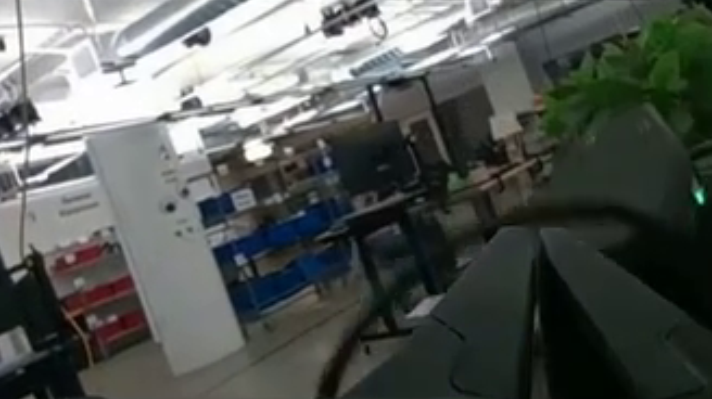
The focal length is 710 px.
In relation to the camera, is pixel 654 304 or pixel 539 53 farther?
pixel 539 53

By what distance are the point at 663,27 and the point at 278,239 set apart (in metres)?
5.082

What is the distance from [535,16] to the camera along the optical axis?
5.138 metres

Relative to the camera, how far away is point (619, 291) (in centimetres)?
7.8

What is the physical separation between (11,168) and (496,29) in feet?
11.741

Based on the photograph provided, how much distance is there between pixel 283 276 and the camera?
5.723 m

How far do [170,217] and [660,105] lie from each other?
5157 millimetres

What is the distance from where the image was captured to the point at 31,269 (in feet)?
10.607

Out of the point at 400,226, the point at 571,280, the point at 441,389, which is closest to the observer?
the point at 441,389

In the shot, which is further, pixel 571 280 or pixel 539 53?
pixel 539 53

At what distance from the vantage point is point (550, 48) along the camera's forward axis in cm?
513.4

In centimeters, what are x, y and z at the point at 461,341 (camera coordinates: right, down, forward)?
(1.0, 1.4, 6.9)

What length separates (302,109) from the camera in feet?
18.224

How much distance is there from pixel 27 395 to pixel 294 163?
2738mm

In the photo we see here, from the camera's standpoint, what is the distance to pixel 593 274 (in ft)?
0.273

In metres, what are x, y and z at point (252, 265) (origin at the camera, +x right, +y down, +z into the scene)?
(-0.760, 0.496, 5.680)

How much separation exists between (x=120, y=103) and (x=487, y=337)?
5610mm

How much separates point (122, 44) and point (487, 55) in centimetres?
257.6

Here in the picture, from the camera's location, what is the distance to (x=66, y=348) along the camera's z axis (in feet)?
10.749

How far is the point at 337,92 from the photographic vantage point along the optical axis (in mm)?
5475

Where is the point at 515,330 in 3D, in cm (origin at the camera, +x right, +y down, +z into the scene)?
(1.6, 1.3, 7.1)

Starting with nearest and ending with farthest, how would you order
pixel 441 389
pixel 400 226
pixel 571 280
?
pixel 441 389 < pixel 571 280 < pixel 400 226
